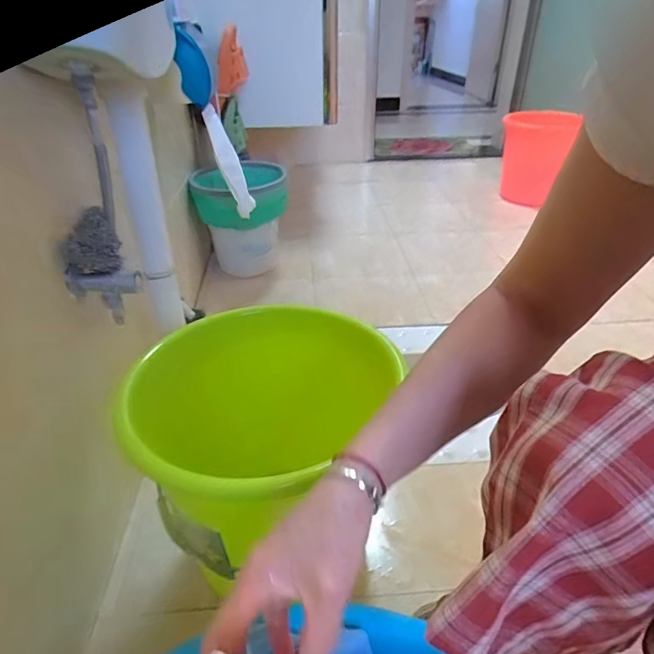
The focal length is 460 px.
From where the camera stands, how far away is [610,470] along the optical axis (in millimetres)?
198

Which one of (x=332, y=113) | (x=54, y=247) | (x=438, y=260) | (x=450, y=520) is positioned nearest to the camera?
(x=54, y=247)

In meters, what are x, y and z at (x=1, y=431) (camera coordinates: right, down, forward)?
(-0.361, 0.116, 0.504)

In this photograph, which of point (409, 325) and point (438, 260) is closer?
point (409, 325)

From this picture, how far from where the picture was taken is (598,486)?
0.20 m

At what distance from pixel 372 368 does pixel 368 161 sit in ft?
6.10

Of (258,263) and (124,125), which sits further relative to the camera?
(258,263)

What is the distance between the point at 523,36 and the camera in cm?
216.5

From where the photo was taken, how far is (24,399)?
512 millimetres

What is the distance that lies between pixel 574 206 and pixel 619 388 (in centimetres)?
15.5

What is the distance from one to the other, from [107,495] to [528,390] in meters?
0.57

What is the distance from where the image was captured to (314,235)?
1.49 metres

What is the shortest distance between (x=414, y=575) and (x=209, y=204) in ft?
2.98

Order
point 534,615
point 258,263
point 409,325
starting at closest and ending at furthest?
1. point 534,615
2. point 409,325
3. point 258,263

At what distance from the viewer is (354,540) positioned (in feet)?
0.89

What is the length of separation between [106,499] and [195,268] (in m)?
0.95

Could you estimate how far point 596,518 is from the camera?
197mm

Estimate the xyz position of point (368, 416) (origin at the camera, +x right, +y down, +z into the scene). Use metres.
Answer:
(0.065, 0.140, 0.712)

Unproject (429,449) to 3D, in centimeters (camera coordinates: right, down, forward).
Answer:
(7.6, 9.0, 33.5)

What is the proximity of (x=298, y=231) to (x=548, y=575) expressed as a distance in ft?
4.32

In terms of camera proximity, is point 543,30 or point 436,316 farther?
point 543,30

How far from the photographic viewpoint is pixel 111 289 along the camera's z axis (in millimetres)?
566

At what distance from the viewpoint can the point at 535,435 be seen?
23.4 cm
